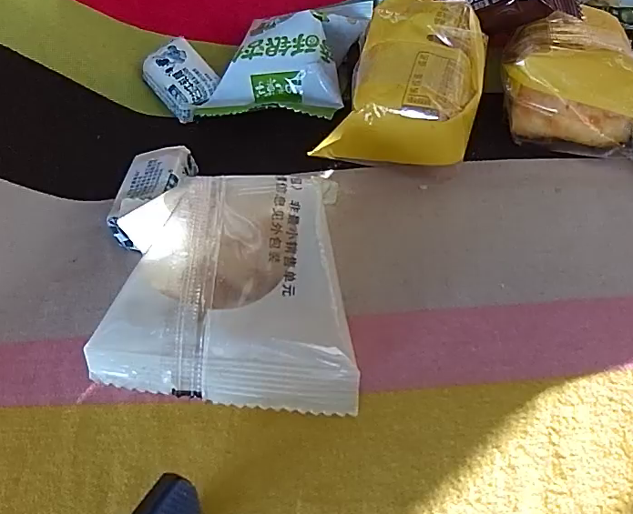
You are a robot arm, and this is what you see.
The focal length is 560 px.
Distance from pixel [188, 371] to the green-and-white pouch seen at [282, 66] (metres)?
0.122 m.
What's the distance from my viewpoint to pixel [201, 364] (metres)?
0.123 m.
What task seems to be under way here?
It looks like the gripper is about to pick up or sort wrapped snacks.
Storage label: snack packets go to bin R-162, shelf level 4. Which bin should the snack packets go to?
The snack packets should go to bin R-162.
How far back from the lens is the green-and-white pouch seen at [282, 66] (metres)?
0.199 m.
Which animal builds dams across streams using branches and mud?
A beaver
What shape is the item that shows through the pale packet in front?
Round
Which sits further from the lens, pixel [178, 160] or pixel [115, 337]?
Pixel [178, 160].
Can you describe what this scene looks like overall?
Several individually wrapped snacks lie on a colourful cloth with broad bands and curves. A pale, translucent packet is in front, with green-and-white, yellow and other packets further back. Bright light falls across part of the cloth, and a dark tip pokes in at the bottom edge.
